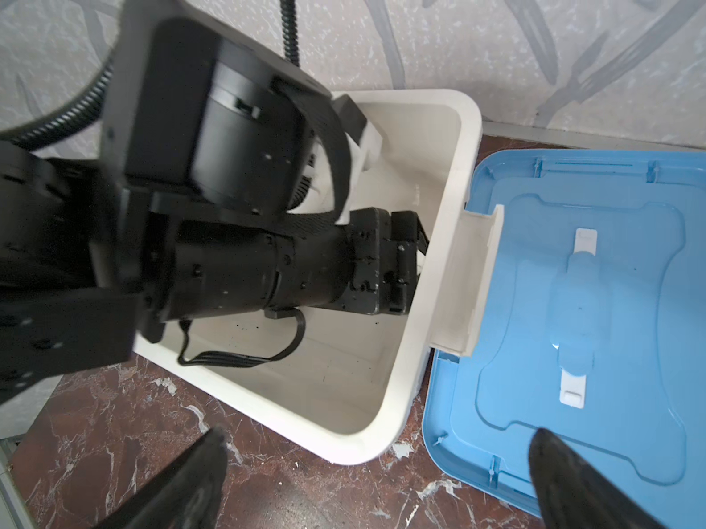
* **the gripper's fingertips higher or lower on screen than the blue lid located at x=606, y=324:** lower
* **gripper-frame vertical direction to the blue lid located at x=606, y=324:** down
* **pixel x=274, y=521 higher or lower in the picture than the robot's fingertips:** lower
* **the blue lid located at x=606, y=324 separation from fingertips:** 29 cm
